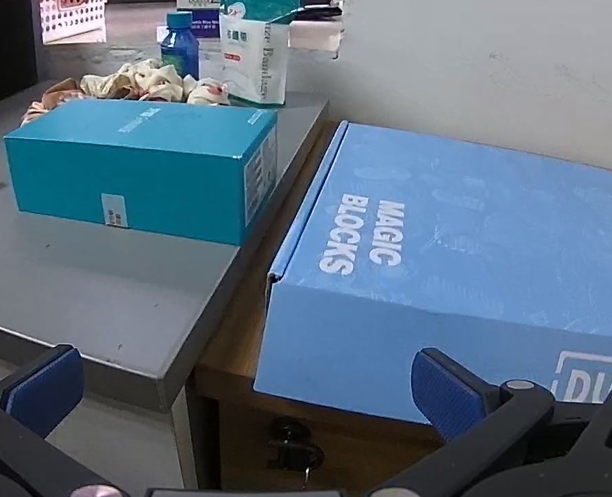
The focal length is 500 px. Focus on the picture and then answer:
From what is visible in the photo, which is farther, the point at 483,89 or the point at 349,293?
the point at 483,89

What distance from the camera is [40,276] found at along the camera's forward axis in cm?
24.8

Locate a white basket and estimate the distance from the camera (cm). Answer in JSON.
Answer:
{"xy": [74, 8], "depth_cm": 67.2}

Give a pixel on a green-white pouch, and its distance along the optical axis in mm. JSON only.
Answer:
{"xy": [257, 45], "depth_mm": 481}

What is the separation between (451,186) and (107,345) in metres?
0.232

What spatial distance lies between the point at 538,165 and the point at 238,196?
0.253 meters

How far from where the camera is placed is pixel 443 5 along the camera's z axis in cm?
51.8

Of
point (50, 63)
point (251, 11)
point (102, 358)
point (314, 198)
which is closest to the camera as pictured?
point (102, 358)

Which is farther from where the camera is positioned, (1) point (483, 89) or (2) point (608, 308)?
(1) point (483, 89)

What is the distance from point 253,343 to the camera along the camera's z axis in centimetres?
25.6

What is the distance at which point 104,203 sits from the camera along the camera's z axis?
0.948 feet

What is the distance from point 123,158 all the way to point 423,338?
18.6cm

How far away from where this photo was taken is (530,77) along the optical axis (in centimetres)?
53.6

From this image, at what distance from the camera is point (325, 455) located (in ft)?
0.822

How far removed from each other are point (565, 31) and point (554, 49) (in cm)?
2.7

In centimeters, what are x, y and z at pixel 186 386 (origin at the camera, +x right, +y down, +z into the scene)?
(-5.5, 6.6, 23.0)

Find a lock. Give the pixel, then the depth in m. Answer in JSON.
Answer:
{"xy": [296, 444], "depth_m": 0.249}

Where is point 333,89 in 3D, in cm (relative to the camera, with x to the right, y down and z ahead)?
(3.6, -19.1, 59.2)

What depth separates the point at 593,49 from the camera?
501mm

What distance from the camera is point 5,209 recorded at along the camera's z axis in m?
0.305

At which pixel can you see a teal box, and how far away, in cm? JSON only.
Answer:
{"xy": [142, 173], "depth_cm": 27.2}

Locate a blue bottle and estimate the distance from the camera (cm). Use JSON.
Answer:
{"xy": [179, 45], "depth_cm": 50.2}

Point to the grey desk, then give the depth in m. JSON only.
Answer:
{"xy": [101, 298], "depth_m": 0.238}
